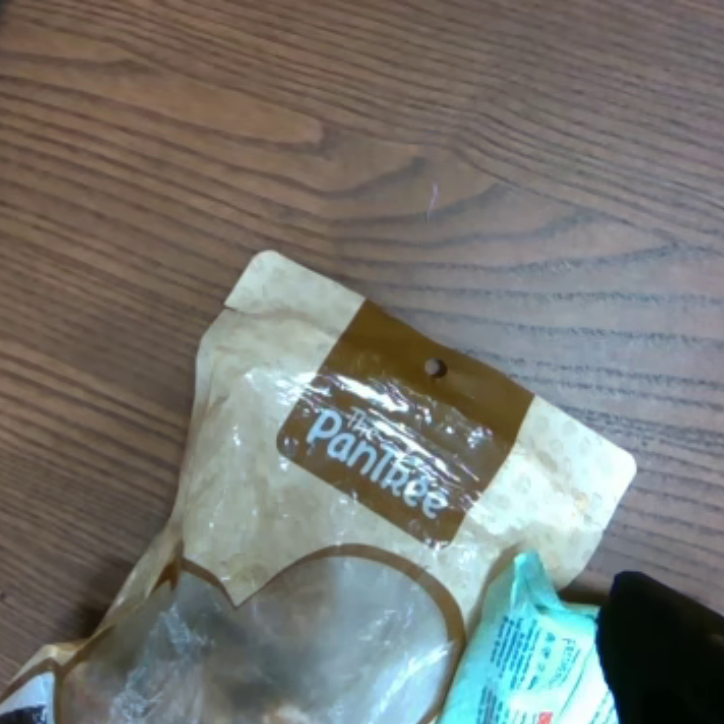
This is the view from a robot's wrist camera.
Placing cropped thumbnails of the teal packet at <529, 684> and the tan Panitee pouch at <385, 468> side by side in their original left-to-right order, which would be at the left end, the tan Panitee pouch at <385, 468> or the teal packet at <529, 684>? Return JSON.
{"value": "the tan Panitee pouch"}
If you spun the picture half a turn, which of the tan Panitee pouch at <385, 468> or the teal packet at <529, 684> would sit higher in the frame? Return JSON.
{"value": "the teal packet"}
If a cloth were dragged sideways across the view toward the left, which would be the final one it met, the tan Panitee pouch at <385, 468> or the teal packet at <529, 684>? Return JSON.
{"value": "the tan Panitee pouch"}
In top-left-origin pixel coordinates, would checking whether the y of the teal packet at <529, 684> is below the y of the tan Panitee pouch at <385, 468> numerically return true? Return JSON.
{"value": "no"}
